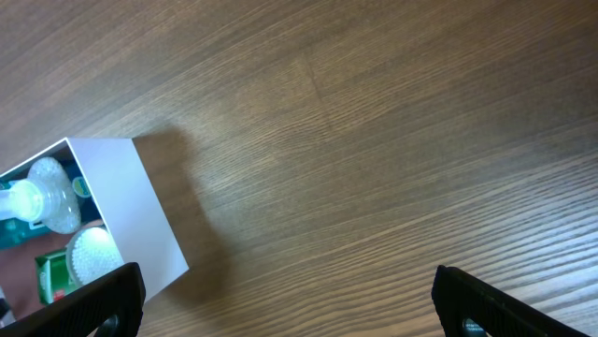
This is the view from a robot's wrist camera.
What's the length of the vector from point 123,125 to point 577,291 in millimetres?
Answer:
Roughly 556 millimeters.
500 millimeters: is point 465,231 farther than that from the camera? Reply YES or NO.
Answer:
NO.
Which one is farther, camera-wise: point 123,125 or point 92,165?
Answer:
Point 123,125.
